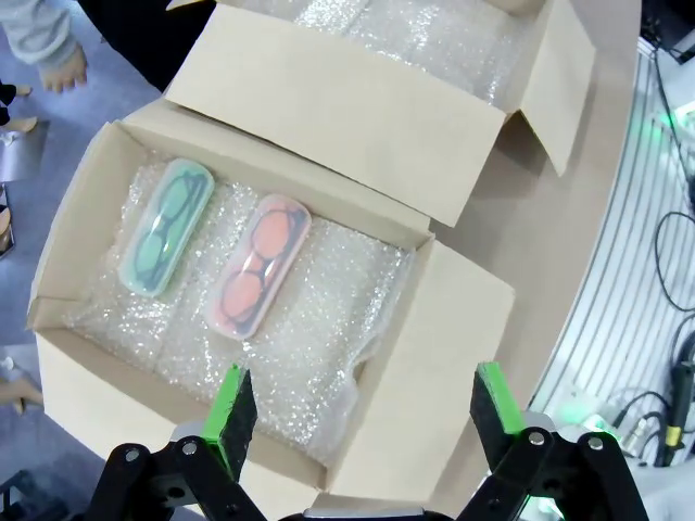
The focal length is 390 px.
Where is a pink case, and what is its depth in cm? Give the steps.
Pixel: (266, 250)
Edge pixels: (221, 333), (293, 200)
Size in pixels = √((293 - 221)² + (333 - 200)²) = 151 px
True size ≈ 16.9 cm
Distance = focal length · true size / size in pixels = 390 · 16.9 / 151 = 43.6 cm
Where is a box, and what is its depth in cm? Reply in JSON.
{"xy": [355, 111], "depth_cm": 36.2}
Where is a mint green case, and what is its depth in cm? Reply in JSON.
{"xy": [181, 194], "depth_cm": 42.9}
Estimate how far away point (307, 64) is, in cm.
35.8
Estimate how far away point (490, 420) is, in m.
0.113
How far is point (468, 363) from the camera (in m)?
0.355
